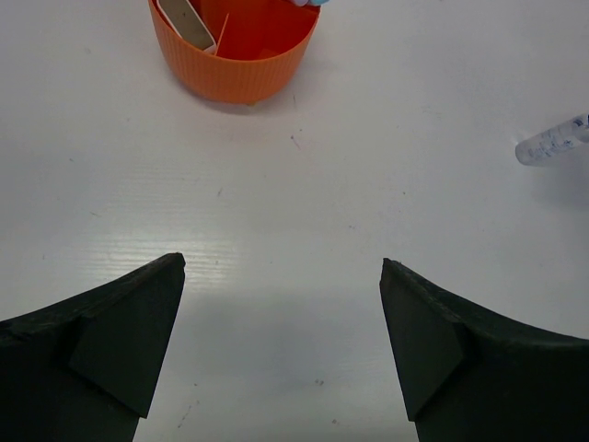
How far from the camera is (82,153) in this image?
1.118 ft

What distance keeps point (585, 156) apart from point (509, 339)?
0.563 m

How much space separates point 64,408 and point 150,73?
36.6cm

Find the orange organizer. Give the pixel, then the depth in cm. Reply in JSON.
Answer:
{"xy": [234, 78], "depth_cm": 31.4}

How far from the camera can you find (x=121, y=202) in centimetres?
34.1

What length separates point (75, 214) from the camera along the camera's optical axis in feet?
1.084

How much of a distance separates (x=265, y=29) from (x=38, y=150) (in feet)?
0.785

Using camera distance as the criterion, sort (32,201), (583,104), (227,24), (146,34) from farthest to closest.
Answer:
(583,104), (146,34), (32,201), (227,24)

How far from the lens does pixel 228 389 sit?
0.334 m

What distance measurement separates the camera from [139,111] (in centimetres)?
36.0

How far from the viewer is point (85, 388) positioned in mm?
82

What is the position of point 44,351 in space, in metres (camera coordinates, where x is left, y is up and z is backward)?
(0.048, -0.024, -0.069)

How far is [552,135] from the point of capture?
16.22 inches

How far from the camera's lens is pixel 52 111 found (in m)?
0.341

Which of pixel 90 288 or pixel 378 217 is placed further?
pixel 378 217

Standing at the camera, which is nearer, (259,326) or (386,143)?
(259,326)

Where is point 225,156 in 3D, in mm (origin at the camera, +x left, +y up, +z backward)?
(71, 70, -372)

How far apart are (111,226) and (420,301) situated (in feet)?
1.026
